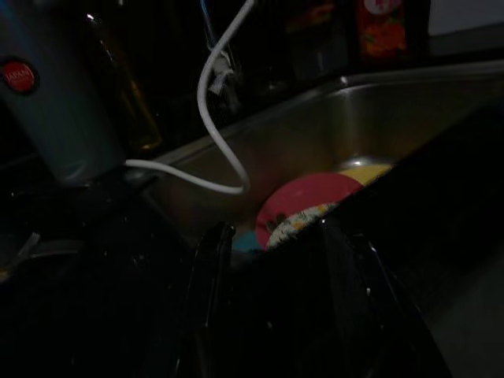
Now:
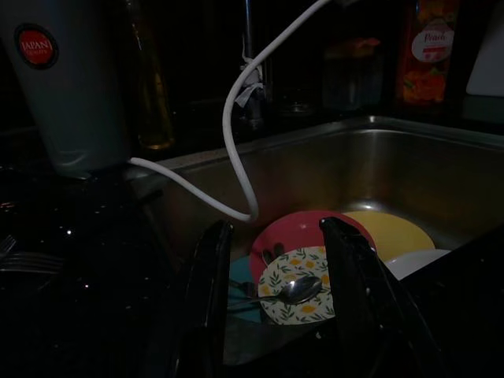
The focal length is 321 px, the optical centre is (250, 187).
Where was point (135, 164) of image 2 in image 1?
[130, 165]
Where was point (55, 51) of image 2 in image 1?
[36, 76]
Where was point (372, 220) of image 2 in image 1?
[365, 173]
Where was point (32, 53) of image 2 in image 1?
[17, 82]
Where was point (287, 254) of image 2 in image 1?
[288, 220]
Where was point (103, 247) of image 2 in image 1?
[114, 228]
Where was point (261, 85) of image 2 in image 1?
[230, 70]
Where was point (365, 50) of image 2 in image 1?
[321, 16]
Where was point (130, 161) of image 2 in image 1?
[125, 163]
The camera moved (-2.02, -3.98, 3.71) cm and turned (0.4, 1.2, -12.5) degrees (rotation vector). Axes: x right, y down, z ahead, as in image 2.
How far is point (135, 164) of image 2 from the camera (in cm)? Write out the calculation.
In image 1: (130, 165)
Lens distortion: small
Corrected for the turn = (130, 165) rotated by (-0.4, -1.2, 12.5) degrees = (130, 141)
Shift in y = 141 − 164 = -23 px
Pixels from centre = 141 − 187 = -46 px
Depth = (focal length × move down − pixels from centre × move ahead) / shift = (321 × (-3.98) − (-46) × 3.71) / (-23) = (-1277.58 − (-170.66)) / (-23) = -1106.92 / (-23) = 48.1 cm
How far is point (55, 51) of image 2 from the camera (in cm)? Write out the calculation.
In image 1: (36, 76)
Lens distortion: small
Corrected for the turn = (36, 76) rotated by (-0.4, -1.2, 12.5) degrees = (56, 32)
Shift in y = 32 − 51 = -19 px
Pixels from centre = 32 − 187 = -155 px
Depth = (focal length × move down − pixels from centre × move ahead) / shift = (321 × (-3.98) − (-155) × 3.71) / (-19) = (-1277.58 − (-575.05)) / (-19) = -702.53 / (-19) = 37.0 cm
